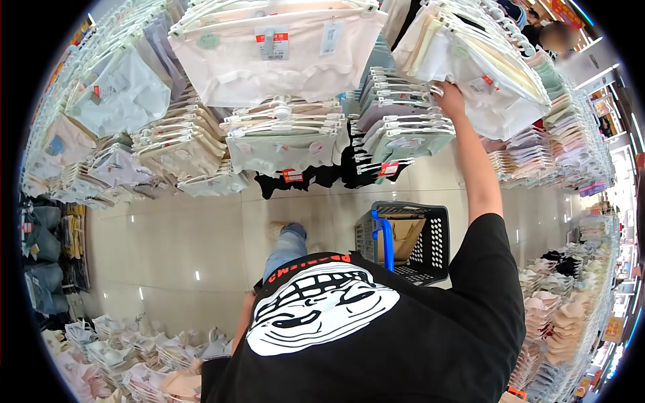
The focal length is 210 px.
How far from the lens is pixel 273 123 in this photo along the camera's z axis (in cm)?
43.9

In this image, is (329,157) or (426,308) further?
(329,157)

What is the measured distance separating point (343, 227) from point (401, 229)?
42.9cm

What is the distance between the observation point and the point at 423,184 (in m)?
1.390

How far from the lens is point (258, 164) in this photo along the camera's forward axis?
0.638 m

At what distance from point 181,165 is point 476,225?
2.752 feet

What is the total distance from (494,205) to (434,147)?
44.5cm

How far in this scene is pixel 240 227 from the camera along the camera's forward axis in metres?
1.290

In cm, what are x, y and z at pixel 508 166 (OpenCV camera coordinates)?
(109.7, -31.4, 94.8)

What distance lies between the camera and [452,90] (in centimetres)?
37.2

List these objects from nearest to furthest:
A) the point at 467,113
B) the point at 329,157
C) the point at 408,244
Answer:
the point at 467,113 → the point at 329,157 → the point at 408,244

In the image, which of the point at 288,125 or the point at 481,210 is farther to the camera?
the point at 288,125

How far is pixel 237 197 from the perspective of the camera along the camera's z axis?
1.306 meters

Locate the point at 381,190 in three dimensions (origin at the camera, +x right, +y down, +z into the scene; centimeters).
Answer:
(35.6, -19.3, 158.6)

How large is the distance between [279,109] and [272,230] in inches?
38.40

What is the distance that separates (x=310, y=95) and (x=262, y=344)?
45.8cm

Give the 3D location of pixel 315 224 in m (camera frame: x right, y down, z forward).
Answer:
(-0.132, 0.061, 1.366)

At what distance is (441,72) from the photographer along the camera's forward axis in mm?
312

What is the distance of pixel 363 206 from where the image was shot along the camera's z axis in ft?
4.795

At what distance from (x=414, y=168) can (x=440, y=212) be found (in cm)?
52.8

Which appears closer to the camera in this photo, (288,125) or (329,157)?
(288,125)

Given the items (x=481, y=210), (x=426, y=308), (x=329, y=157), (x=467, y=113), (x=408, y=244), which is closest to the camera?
(x=426, y=308)

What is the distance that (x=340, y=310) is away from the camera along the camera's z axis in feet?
0.792
